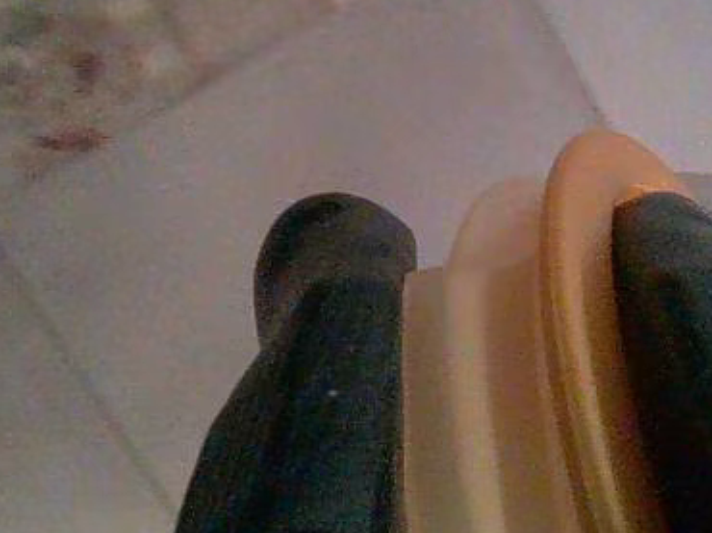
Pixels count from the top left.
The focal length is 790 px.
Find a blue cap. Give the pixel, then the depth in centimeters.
I'd need a view that shows the blue cap, and this one doesn't.

